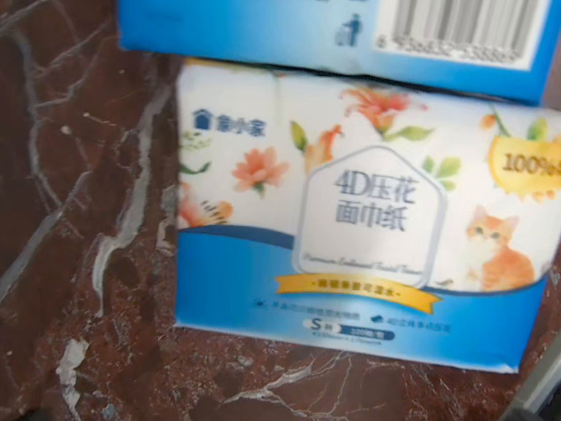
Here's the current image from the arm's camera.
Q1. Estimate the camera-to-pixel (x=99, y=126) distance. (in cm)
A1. 21.2 centimetres

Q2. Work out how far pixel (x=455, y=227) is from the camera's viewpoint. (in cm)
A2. 14.1 centimetres

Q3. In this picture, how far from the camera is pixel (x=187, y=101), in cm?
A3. 13.6 centimetres

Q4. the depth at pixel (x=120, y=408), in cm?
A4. 26.9 centimetres

